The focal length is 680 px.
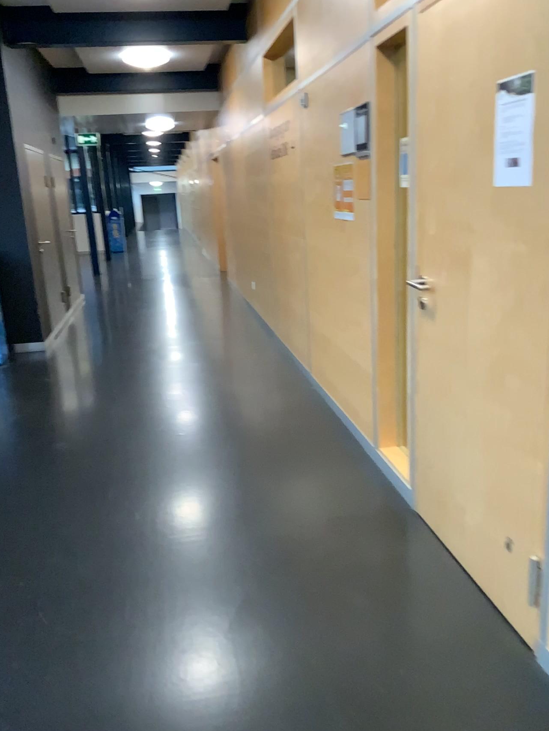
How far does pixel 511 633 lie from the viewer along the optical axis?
219cm

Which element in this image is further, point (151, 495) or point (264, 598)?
point (151, 495)

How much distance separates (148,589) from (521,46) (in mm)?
2157

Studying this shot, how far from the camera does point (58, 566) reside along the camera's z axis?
2733 millimetres

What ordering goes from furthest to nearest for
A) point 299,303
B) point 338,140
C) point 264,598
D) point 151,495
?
point 299,303 > point 338,140 > point 151,495 > point 264,598

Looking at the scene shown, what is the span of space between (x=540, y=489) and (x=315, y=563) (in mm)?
1034

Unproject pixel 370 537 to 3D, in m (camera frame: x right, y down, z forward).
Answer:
(0.40, 0.72, 2.85)

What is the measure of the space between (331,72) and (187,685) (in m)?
3.08

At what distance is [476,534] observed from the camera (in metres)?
2.43

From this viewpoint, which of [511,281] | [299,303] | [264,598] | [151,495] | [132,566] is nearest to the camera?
[511,281]

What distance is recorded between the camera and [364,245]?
11.5 ft

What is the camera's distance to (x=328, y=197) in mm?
4042

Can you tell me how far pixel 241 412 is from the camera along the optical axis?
4461mm

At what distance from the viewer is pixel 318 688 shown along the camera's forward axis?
1.99m

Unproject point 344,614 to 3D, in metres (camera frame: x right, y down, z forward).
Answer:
(0.24, 0.86, 2.35)

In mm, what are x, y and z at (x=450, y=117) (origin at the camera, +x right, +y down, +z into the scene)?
(597, -841, 2323)

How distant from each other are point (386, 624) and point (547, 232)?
1.35m

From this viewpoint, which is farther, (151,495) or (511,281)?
(151,495)

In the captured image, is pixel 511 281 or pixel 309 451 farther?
pixel 309 451

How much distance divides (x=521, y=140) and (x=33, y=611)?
2.23 m

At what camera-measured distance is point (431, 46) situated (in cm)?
241

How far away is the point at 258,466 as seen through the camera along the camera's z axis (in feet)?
11.8

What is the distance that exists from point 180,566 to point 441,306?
4.69 ft
